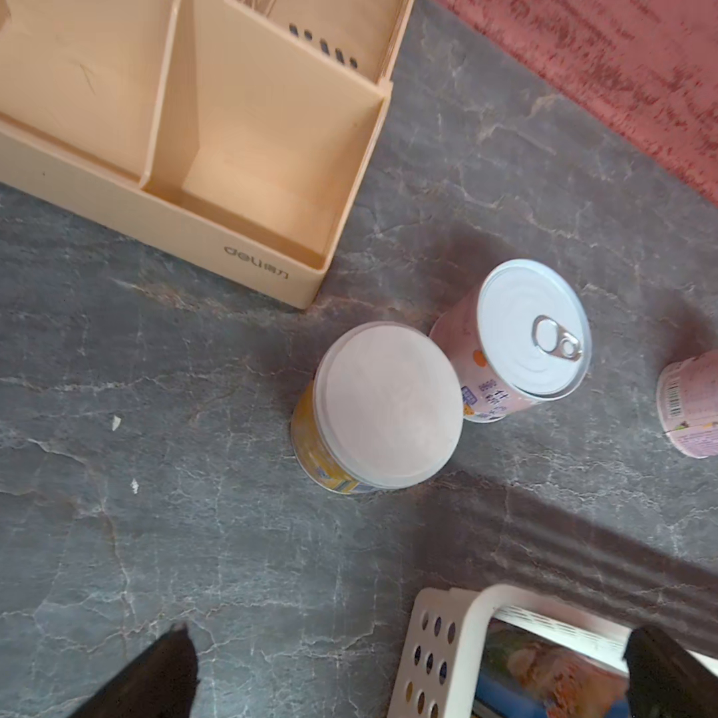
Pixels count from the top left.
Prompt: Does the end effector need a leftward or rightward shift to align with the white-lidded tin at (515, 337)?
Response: right

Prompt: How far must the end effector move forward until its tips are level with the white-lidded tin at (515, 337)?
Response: approximately 16.4cm

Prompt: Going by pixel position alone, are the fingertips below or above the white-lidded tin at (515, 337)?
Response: below

